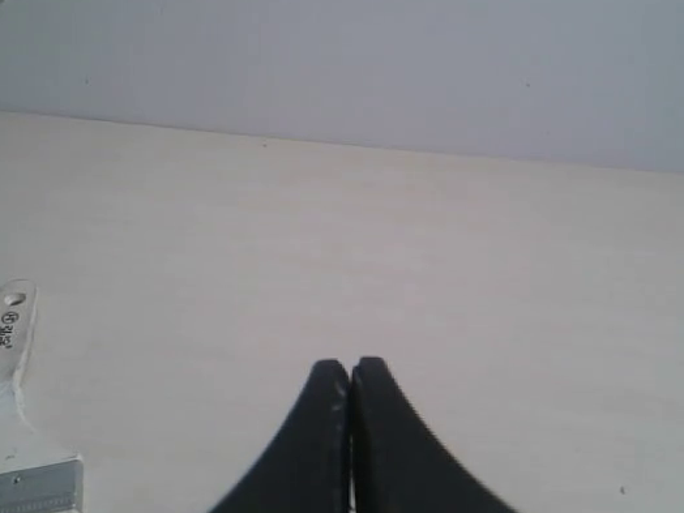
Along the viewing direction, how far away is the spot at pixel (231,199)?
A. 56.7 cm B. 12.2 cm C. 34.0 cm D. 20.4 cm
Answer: A
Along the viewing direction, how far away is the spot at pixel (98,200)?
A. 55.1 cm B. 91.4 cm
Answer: A
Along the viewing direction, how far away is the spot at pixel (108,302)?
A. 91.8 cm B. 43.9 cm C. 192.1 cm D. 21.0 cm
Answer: B
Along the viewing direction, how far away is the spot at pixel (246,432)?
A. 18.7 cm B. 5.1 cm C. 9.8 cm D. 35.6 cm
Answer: D
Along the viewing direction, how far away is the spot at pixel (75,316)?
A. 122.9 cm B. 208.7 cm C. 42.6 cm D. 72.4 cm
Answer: C
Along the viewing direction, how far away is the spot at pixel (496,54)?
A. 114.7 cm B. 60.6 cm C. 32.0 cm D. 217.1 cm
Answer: B
